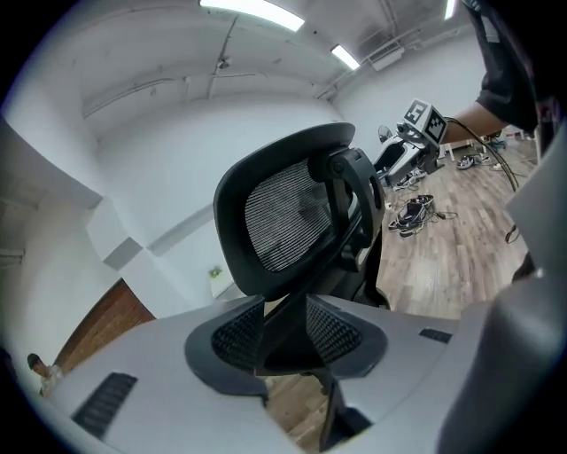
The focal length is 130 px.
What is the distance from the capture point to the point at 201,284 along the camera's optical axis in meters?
1.438

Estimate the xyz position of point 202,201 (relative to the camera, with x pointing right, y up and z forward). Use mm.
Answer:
(-987, 311, 1453)

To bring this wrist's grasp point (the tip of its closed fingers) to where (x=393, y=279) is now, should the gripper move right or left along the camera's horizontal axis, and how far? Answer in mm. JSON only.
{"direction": "right", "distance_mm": 1018}

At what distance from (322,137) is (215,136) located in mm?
2140

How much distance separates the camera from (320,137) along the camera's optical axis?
0.136m

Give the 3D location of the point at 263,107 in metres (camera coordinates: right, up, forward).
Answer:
(-0.407, 2.357, 2.095)

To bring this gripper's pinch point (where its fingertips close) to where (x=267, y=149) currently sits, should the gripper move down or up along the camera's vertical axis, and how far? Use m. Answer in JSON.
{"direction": "up", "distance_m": 0.129}

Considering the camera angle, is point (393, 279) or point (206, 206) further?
point (206, 206)

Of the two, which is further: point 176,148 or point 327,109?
point 327,109

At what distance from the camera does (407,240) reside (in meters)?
1.231

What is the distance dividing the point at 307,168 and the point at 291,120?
3210mm

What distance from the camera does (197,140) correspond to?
143.7cm

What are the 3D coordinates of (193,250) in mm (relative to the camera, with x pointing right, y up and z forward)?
(-1118, -285, 1455)

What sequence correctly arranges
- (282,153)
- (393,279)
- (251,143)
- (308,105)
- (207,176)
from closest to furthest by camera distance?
(282,153)
(393,279)
(207,176)
(251,143)
(308,105)

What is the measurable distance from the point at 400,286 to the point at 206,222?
221.6cm

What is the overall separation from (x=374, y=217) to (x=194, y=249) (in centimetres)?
181.7

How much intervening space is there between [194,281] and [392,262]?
2.284 metres

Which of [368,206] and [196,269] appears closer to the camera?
[368,206]

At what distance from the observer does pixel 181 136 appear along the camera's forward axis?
1.317 metres

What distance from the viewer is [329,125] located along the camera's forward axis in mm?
136

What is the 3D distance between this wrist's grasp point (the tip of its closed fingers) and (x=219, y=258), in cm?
176.0

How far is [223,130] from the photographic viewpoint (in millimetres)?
1650

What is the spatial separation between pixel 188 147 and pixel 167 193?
67.6cm

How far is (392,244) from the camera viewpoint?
1349 millimetres

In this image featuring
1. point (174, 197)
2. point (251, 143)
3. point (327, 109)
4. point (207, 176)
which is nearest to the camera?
point (174, 197)

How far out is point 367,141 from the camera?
3429 millimetres

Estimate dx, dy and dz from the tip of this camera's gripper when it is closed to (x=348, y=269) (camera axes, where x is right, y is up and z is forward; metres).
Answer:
(0.086, -0.008, 0.071)
